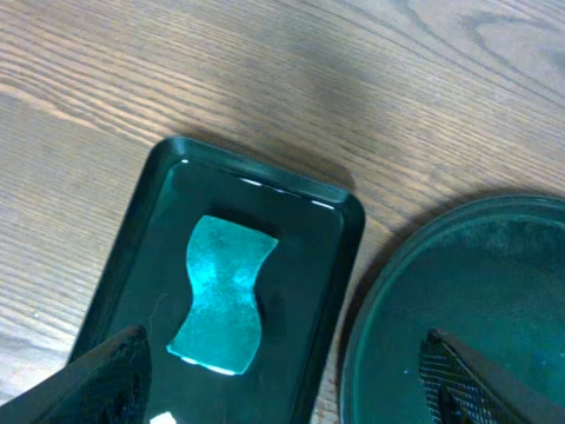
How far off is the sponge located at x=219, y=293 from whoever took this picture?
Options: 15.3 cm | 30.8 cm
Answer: 30.8 cm
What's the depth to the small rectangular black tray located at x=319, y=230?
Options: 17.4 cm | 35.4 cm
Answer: 35.4 cm
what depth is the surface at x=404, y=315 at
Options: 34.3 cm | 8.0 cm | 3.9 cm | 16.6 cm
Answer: 34.3 cm
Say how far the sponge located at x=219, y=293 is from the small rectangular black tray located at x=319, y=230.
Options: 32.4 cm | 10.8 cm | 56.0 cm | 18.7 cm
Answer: 10.8 cm
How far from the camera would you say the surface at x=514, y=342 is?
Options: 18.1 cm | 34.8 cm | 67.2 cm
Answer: 34.8 cm
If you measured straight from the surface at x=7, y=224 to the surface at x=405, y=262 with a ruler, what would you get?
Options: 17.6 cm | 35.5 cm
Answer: 35.5 cm
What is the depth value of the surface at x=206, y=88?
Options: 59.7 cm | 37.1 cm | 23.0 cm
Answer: 37.1 cm
